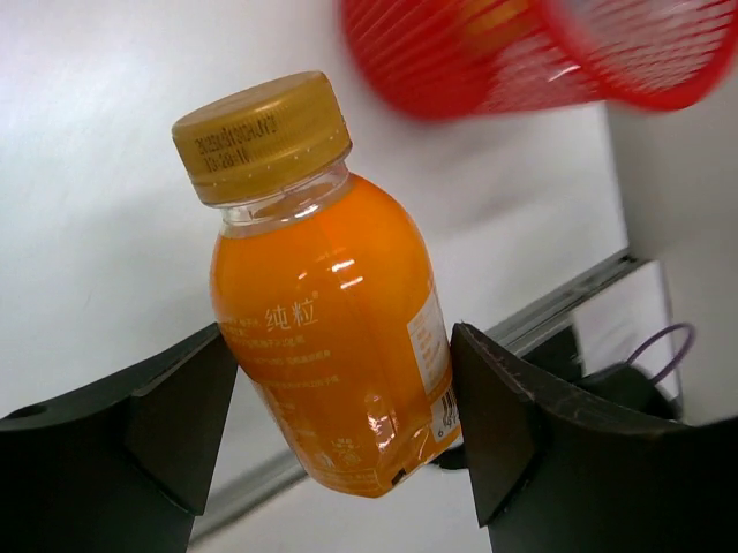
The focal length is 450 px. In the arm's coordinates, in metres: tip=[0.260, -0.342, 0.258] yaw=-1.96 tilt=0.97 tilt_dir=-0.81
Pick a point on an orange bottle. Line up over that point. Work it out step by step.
Orange bottle: pixel (324, 334)
Going straight down, the gripper lands at: (344, 331)
Gap right in the image ≈ -0.025 m
Gap up in the image ≈ 0.006 m
Image right, in the arm's axes = (cos(yaw), sin(yaw)) = (cos(-1.96), sin(-1.96)) = (-0.379, -0.925)
Image up, in the arm's axes = (-sin(yaw), cos(yaw)) = (0.925, -0.379)
Move = gap right × image right + gap up × image up = -0.025 × (-0.379, -0.925) + 0.006 × (0.925, -0.379) = (0.015, 0.021) m
Target = tip + move = (0.260, -0.342) + (0.015, 0.021) = (0.275, -0.321) m
Distance to move = √(0.015² + 0.021²) = 0.026 m
Lined up before moving (within 0.02 m)? 0.026 ≥ 0.02, so no
